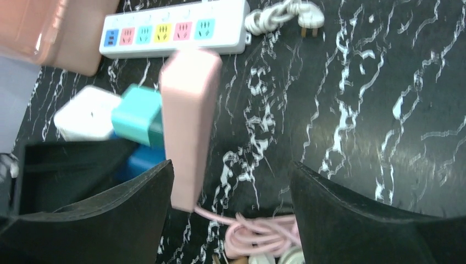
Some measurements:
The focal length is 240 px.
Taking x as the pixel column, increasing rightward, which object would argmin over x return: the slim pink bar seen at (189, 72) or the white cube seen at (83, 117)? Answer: The white cube
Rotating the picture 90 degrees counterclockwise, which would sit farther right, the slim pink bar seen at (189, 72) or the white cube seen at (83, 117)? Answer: The white cube
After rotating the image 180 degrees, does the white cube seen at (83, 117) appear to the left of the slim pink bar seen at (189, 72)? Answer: No
